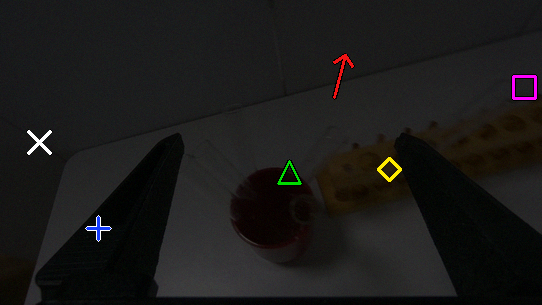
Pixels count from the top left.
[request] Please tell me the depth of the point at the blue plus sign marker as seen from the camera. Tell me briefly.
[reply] It's roughly 3 inches from the lens.
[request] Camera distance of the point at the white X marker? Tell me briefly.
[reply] 17 inches.
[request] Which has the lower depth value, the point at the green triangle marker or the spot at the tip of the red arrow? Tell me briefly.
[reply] The point at the green triangle marker is closer.
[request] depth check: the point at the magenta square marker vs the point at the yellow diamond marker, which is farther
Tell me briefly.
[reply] It's the point at the magenta square marker.
